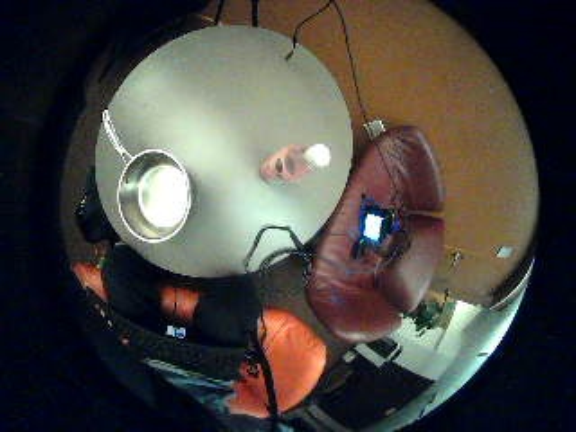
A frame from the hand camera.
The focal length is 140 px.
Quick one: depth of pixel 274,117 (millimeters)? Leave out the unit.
343
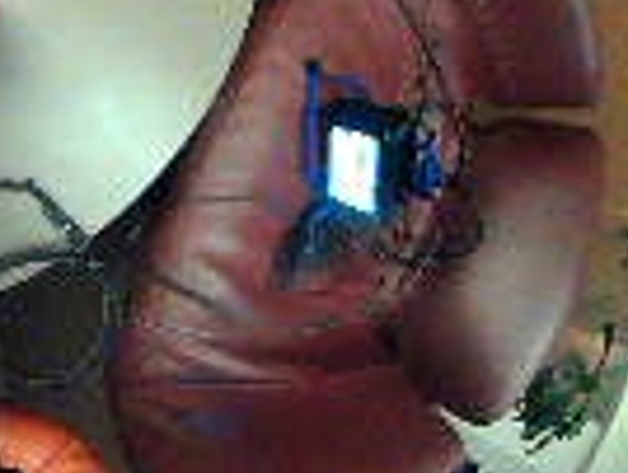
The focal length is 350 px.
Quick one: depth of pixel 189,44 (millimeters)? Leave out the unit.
291
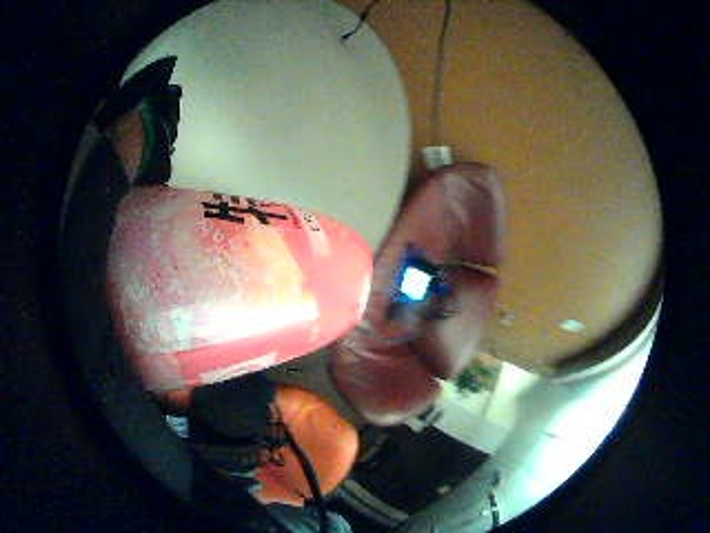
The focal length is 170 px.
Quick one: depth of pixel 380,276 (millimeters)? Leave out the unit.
472
